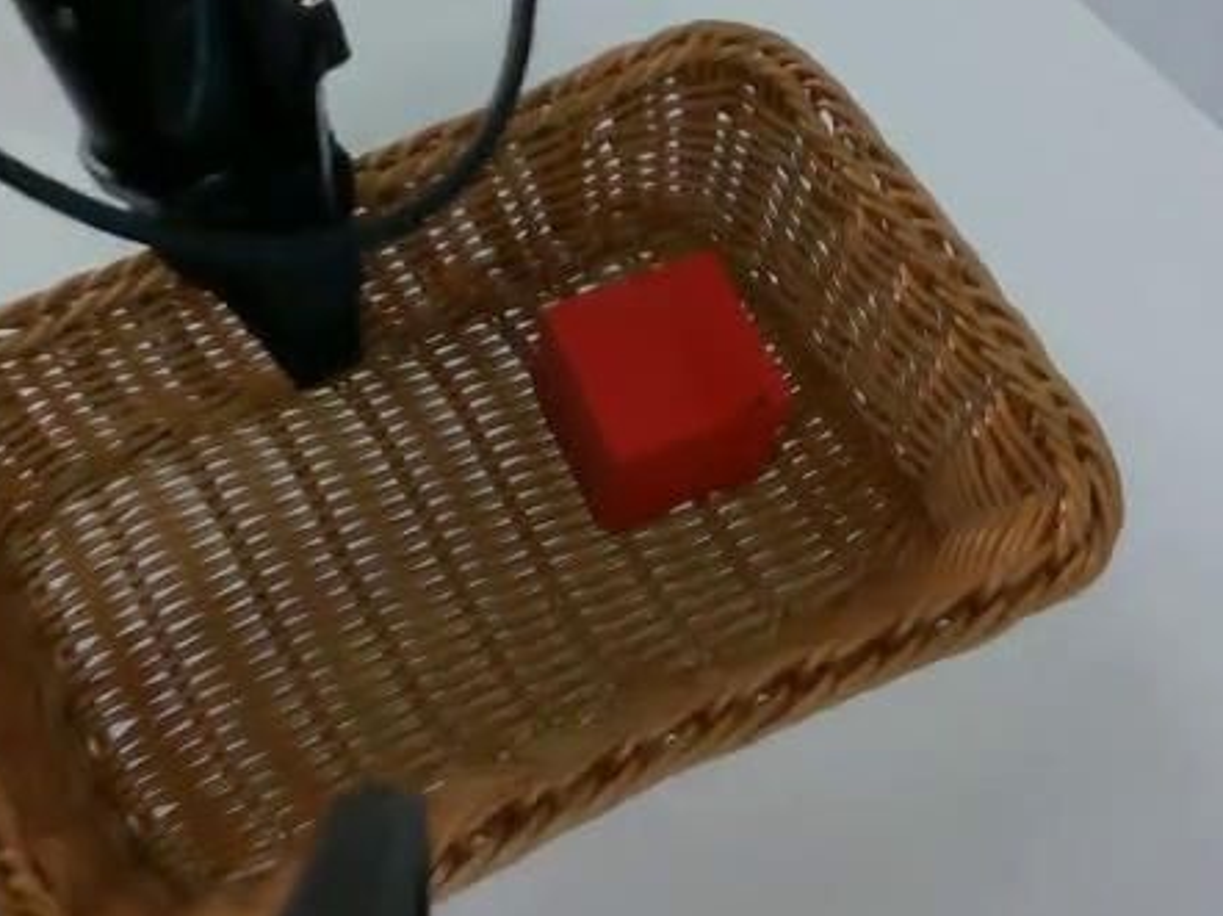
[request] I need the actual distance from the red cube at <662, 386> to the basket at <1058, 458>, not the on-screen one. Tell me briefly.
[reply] The estimated distance from the basket at <1058, 458> to the red cube at <662, 386> is 11 centimeters.
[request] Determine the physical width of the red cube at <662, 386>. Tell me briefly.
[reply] The red cube at <662, 386> measures 7 centimeters across.
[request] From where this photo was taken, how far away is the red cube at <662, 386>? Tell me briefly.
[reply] From the lens, the red cube at <662, 386> is about 52 centimeters away.
